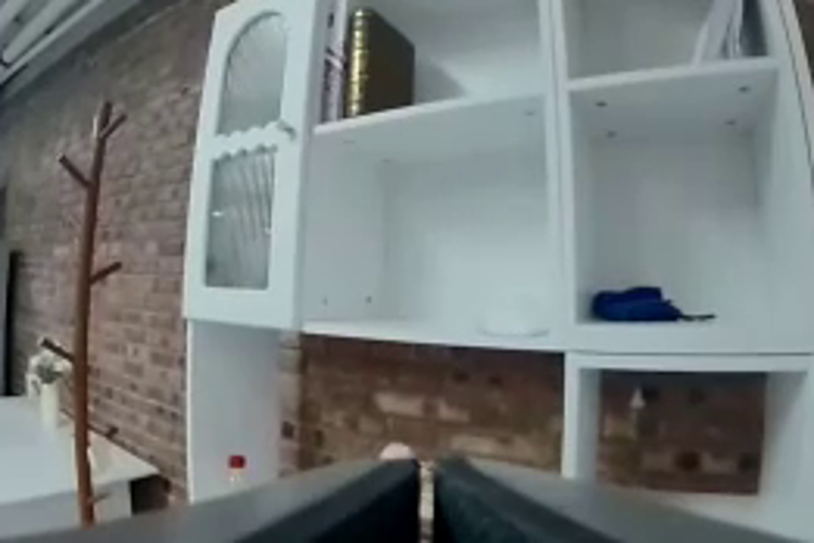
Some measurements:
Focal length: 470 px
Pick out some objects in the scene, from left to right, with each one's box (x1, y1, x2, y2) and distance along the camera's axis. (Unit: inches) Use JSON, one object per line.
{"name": "wooden coat rack", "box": [44, 100, 128, 527], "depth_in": 37.9}
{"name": "dark book", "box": [346, 9, 415, 119], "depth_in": 32.1}
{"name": "blue cloth", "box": [589, 287, 711, 321], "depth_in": 21.8}

